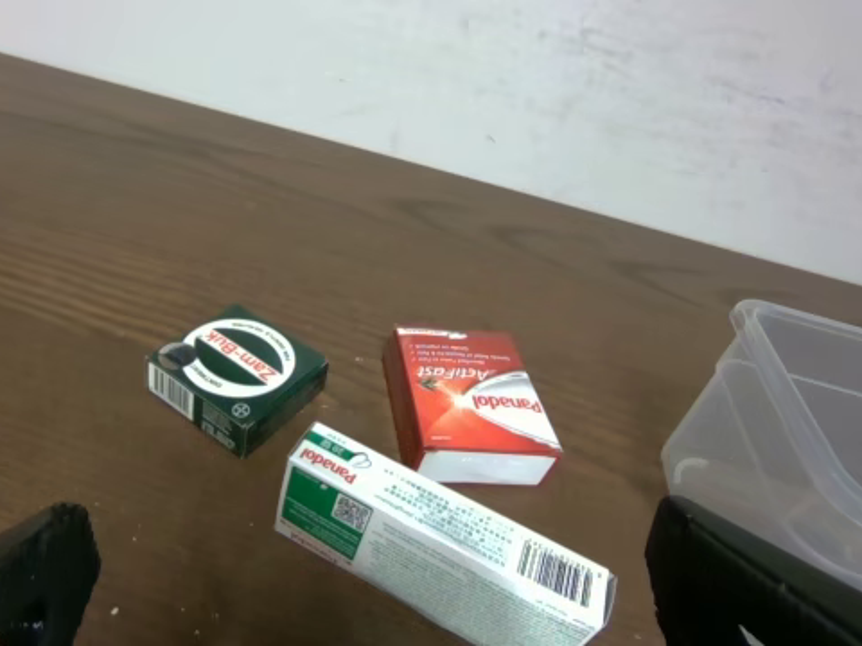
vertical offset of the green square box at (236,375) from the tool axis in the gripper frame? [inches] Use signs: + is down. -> 2.9
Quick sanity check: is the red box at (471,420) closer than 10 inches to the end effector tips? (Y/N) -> Y
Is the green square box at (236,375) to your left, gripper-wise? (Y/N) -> Y
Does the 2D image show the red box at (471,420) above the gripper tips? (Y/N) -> Y
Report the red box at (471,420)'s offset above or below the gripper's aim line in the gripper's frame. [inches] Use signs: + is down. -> 3.7
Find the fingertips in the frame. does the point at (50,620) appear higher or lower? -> lower
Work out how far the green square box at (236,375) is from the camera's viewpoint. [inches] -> 11.0
